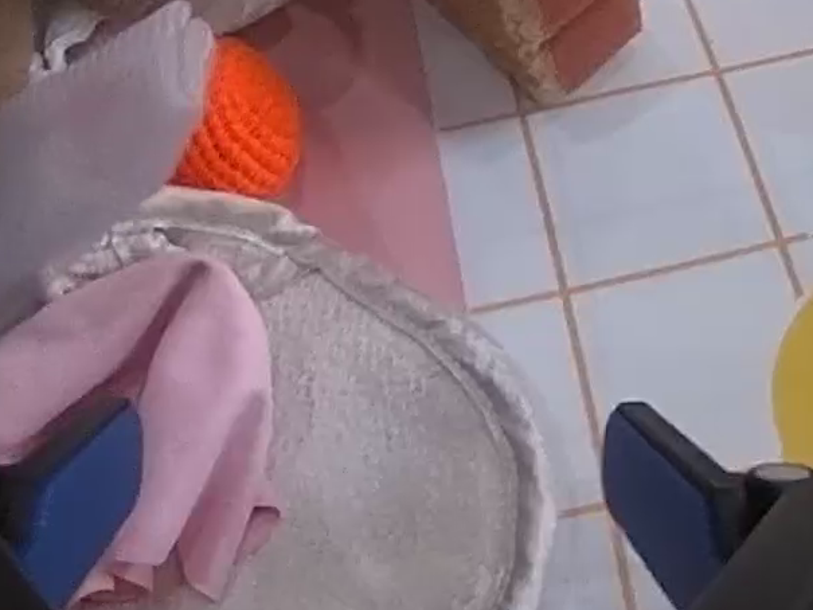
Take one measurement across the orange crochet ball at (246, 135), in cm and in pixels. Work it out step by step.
Real span ~ 3.1 cm
Edge pixels: (228, 193), (270, 63)
Span in the image = sqrt((270 - 228)**2 + (193 - 63)**2) = 137 px
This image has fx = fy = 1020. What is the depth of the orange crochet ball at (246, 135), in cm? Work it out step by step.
Distance = focal length * real span / span in the image = 1020 * 3.1 / 137 = 23.1 cm
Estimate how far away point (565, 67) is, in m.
0.227
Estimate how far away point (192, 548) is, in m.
0.182
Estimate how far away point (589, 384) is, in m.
0.201
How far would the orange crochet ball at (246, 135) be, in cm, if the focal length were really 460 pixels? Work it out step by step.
Distance = focal length * real span / span in the image = 460 * 3.1 / 137 = 10.4 cm
